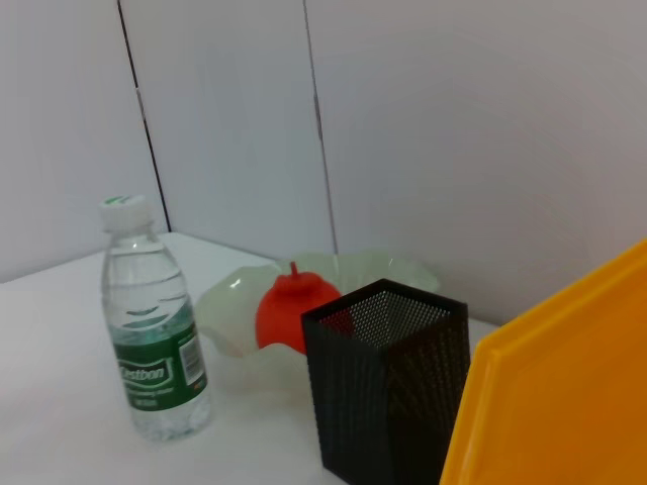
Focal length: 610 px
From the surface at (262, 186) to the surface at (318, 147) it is 13.3 cm.
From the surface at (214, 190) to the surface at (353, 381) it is 58.1 cm.
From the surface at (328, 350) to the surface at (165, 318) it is 13.5 cm.
